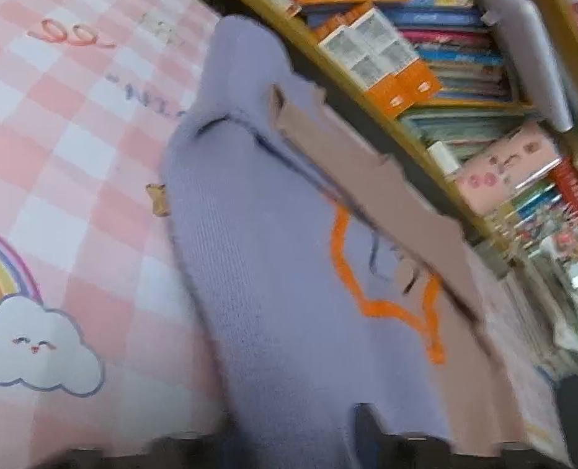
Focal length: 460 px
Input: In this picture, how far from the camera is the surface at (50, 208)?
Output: 156 millimeters
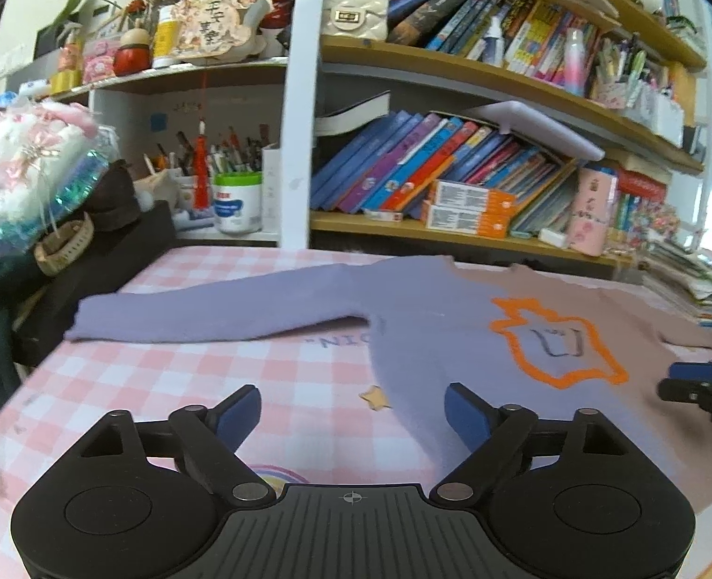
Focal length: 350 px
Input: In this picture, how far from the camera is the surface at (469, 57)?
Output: 490 millimeters
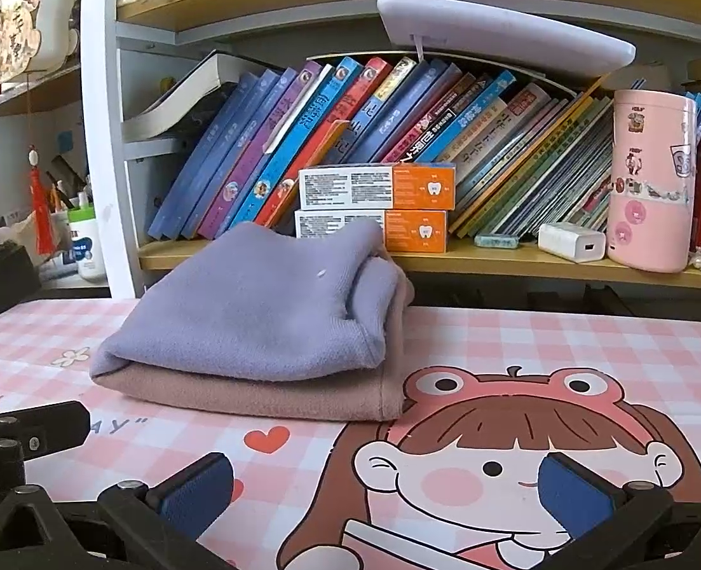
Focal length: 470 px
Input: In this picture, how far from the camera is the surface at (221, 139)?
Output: 510 millimeters
